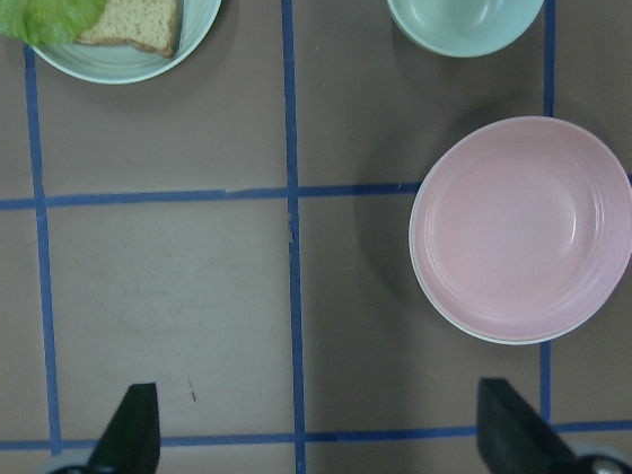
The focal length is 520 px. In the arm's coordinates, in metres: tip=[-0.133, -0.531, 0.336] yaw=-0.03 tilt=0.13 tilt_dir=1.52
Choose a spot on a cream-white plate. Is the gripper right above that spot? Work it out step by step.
Cream-white plate: at (111, 64)
Going straight down, the gripper lands at: (289, 272)
Offset right in the picture ≈ -0.162 m
Offset up in the picture ≈ 0.197 m
Picture right, in the arm's axes = (cos(yaw), sin(yaw)) = (cos(-0.03), sin(-0.03)) = (1.000, -0.030)
Picture up, in the arm's axes = (-sin(yaw), cos(yaw)) = (0.030, 1.000)
Move = offset right · picture right + offset up · picture up = -0.162 · (1.000, -0.030) + 0.197 · (0.030, 1.000) = (-0.156, 0.202) m
Target = tip + move = (-0.133, -0.531) + (-0.156, 0.202) = (-0.289, -0.329) m
Length of the move = √((-0.156)² + 0.202²) = 0.255 m
Lined up (within 0.02 m)? 0.255 ≥ 0.02, so no
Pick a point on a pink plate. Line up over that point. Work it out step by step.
Pink plate: at (520, 230)
Going straight down, the gripper lands at: (289, 272)
Offset right in the picture ≈ 0.219 m
Offset up in the picture ≈ 0.035 m
Picture right, in the arm's axes = (cos(yaw), sin(yaw)) = (cos(-0.03), sin(-0.03)) = (1.000, -0.030)
Picture up, in the arm's axes = (-sin(yaw), cos(yaw)) = (0.030, 1.000)
Move = offset right · picture right + offset up · picture up = 0.219 · (1.000, -0.030) + 0.035 · (0.030, 1.000) = (0.220, 0.028) m
Target = tip + move = (-0.133, -0.531) + (0.220, 0.028) = (0.087, -0.503) m
Length of the move = √(0.220² + 0.028²) = 0.222 m
Lined up before moving (within 0.02 m)? 0.222 ≥ 0.02, so no
